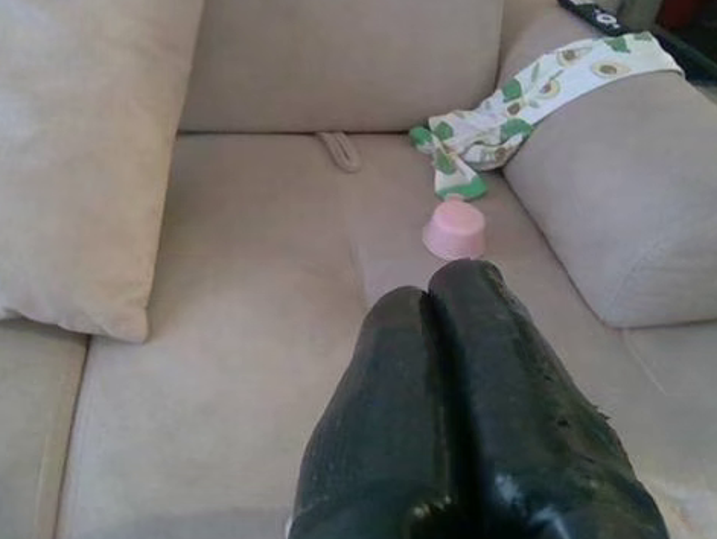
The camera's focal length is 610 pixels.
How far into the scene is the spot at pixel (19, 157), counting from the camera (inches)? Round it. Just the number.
23

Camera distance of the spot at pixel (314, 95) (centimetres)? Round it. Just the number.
92

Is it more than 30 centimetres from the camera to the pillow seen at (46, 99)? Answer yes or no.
yes

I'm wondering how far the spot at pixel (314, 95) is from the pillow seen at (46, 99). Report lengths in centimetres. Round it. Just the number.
41

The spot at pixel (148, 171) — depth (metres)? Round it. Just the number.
0.65

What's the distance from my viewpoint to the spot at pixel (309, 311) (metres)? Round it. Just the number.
0.68

